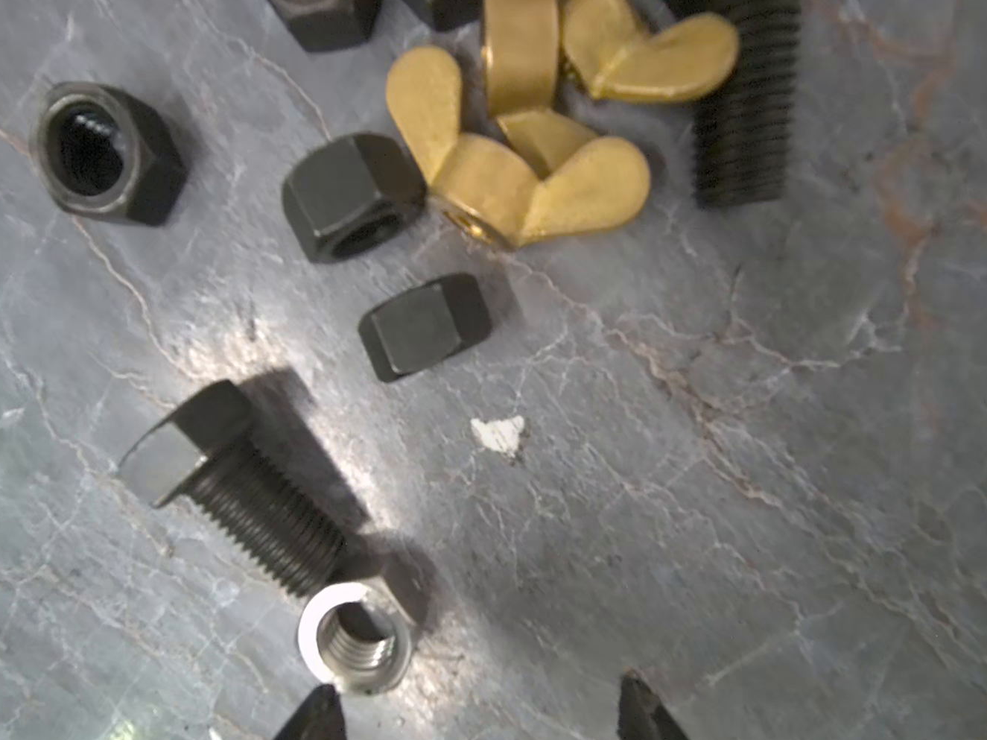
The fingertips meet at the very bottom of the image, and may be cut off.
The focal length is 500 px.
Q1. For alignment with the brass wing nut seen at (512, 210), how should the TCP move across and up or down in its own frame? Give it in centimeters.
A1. Right by 0.3 centimeters and up by 8.1 centimeters.

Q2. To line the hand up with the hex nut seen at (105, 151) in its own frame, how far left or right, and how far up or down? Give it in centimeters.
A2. Left by 7.7 centimeters and up by 9.0 centimeters.

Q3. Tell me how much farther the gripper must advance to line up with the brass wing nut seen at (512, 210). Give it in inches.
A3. 1.2 inches.

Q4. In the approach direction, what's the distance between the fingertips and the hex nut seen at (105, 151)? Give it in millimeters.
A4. 49 millimeters.

